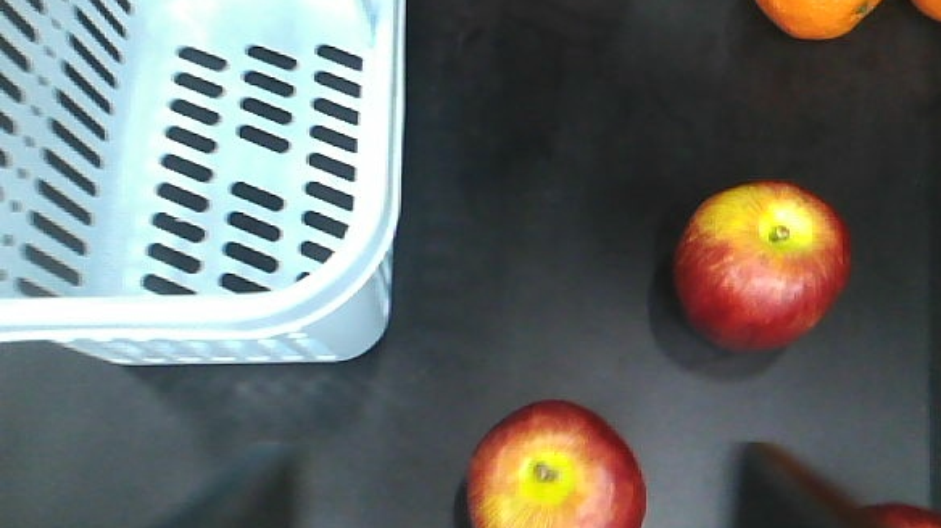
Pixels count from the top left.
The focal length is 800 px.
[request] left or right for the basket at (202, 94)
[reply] left
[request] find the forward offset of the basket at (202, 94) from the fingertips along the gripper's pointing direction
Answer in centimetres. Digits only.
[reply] 37.3
